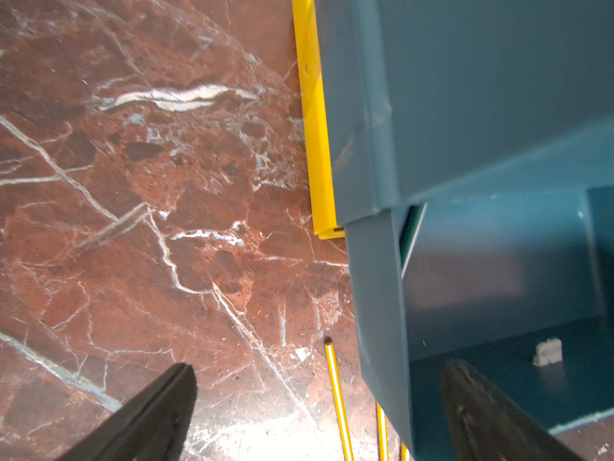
In this image, the depth of pixel (477,445) is roughly 8 centimeters.
The range from the camera to pixel (58,314) is 20 centimeters.
The camera sees pixel (207,374) at a depth of 21 centimeters.
The range from the camera to pixel (272,191) is 23 centimeters.
The range from the camera to pixel (343,225) is 14 centimeters.
Looking through the camera, pixel (182,426) is about 9 centimeters away.
